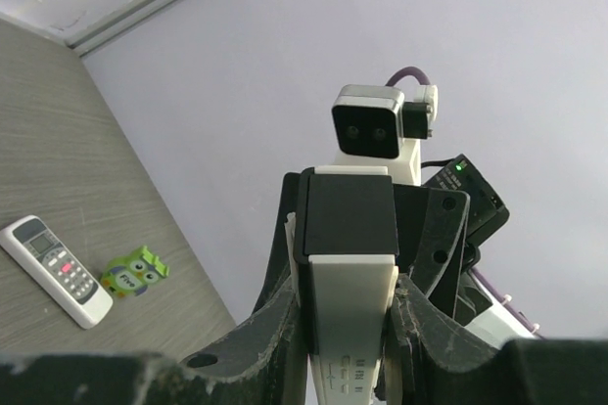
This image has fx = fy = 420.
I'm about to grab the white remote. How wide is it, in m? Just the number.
0.046
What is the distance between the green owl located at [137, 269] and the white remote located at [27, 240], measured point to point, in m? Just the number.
0.121
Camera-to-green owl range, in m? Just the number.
0.527
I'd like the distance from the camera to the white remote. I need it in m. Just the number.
0.432
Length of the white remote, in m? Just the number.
0.132
